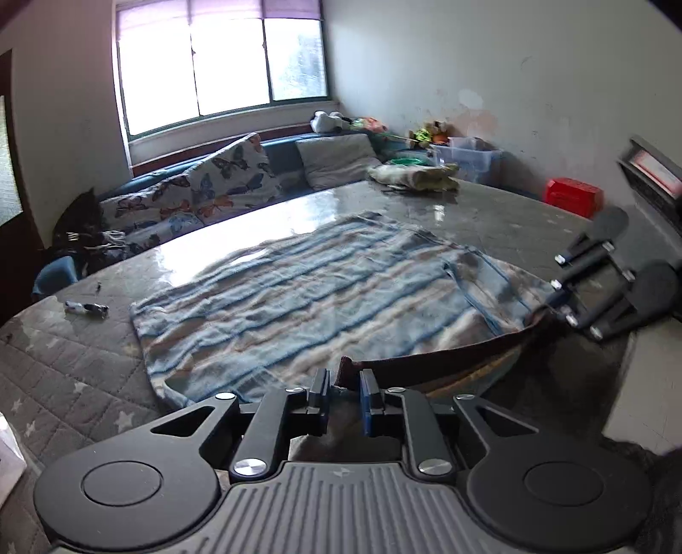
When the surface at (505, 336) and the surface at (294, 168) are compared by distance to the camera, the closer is the surface at (505, 336).
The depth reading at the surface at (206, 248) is 0.51 m.
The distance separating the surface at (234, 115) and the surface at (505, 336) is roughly 2.89 m.
